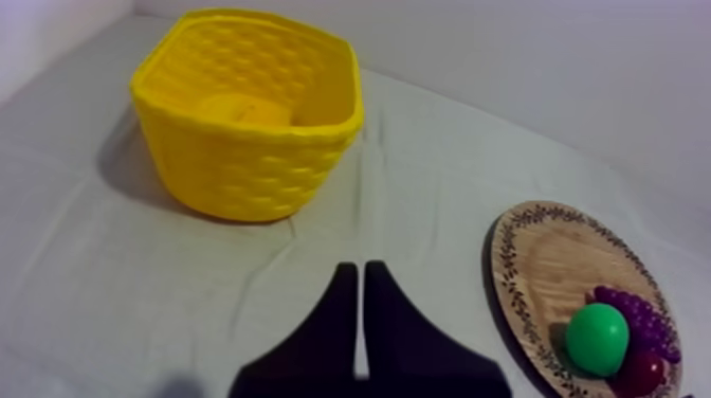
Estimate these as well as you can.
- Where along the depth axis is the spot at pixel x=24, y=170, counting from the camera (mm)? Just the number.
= 312
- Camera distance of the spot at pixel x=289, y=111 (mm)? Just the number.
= 487
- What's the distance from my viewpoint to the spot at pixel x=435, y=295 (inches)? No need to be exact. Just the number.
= 14
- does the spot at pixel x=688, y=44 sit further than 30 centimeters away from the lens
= Yep.
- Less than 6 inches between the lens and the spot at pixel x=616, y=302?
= Nope.
